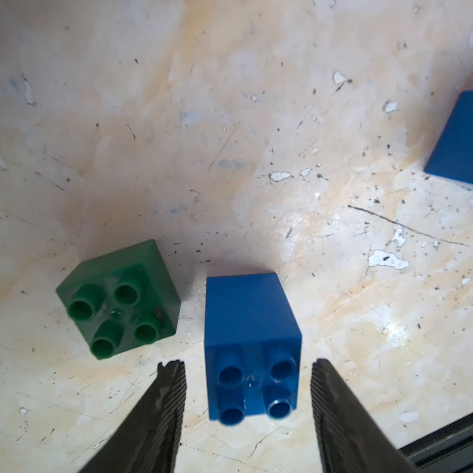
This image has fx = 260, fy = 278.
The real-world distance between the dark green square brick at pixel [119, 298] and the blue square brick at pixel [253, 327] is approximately 4.7 cm.
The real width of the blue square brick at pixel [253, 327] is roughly 3.1 cm.
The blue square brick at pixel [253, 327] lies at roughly 8.9 cm from the camera.
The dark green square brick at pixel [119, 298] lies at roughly 9.1 cm from the camera.
